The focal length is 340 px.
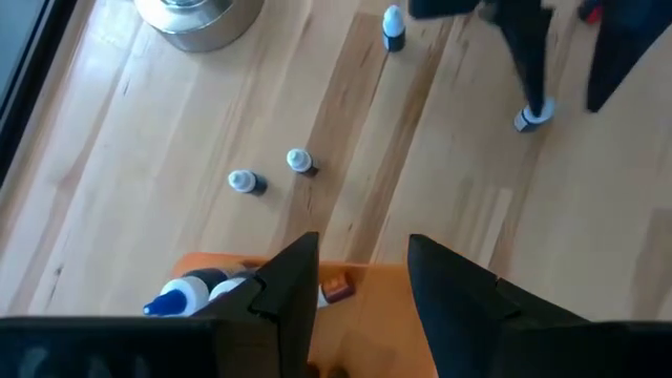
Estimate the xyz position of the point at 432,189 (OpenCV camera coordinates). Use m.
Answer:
(0.079, -0.002, 0.288)

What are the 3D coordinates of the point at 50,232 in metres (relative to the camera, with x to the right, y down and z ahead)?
(-0.306, 0.044, 0.357)

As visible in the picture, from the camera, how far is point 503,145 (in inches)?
11.09

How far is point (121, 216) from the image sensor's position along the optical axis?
1.125 ft

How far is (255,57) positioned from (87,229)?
0.815ft

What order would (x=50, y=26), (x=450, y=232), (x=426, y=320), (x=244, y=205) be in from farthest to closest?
(x=50, y=26)
(x=244, y=205)
(x=450, y=232)
(x=426, y=320)

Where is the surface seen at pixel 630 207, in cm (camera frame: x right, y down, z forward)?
(22.4, 1.2, 25.8)

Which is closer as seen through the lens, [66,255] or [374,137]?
[374,137]

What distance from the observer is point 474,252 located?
0.275 meters

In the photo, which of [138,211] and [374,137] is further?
[138,211]

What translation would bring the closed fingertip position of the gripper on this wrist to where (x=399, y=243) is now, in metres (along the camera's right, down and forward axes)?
(0.041, 0.024, 0.178)

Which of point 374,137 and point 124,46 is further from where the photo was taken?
point 124,46

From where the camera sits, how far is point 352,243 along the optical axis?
0.295m

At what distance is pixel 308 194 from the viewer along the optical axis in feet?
1.010

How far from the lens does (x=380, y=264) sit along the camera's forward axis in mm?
288

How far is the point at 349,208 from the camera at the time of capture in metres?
0.299

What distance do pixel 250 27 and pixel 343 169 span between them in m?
0.178

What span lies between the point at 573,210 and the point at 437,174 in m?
0.108

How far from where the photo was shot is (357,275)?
290 millimetres

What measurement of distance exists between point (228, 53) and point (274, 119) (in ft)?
0.295

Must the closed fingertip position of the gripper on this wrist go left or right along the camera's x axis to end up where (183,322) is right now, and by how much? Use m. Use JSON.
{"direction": "left", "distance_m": 0.026}

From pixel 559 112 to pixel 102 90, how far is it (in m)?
0.451

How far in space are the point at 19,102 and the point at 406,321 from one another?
0.472 meters

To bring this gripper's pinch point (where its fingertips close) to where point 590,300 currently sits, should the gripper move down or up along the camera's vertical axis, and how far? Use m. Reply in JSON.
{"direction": "down", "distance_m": 0.064}

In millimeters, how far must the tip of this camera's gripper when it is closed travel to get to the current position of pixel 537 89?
187

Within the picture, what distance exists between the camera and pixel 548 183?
0.271m

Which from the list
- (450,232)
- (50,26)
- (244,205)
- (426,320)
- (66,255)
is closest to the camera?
(426,320)
